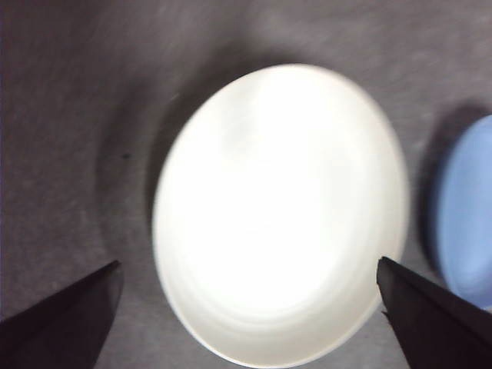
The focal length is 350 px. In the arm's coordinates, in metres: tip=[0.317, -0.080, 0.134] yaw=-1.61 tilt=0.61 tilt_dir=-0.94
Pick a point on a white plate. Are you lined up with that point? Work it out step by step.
White plate: pixel (280, 205)
Spot straight below the gripper: (177, 236)
Gap right in the image ~ 0.080 m
Gap up in the image ~ 0.015 m
Image right, in the arm's axes = (cos(yaw), sin(yaw)) = (cos(-1.61), sin(-1.61)) = (-0.039, -0.999)
Image up, in the arm's axes = (-sin(yaw), cos(yaw)) = (0.999, -0.039)
Move = gap right * image right + gap up * image up = 0.080 * (-0.039, -0.999) + 0.015 * (0.999, -0.039) = (0.012, -0.081) m
Target = tip + move = (0.317, -0.080) + (0.012, -0.081) = (0.329, -0.161) m
Distance to move = sqrt(0.012**2 + (-0.081)**2) = 0.082 m
Lined up (within 0.02 m)? 0.082 >= 0.02, so no
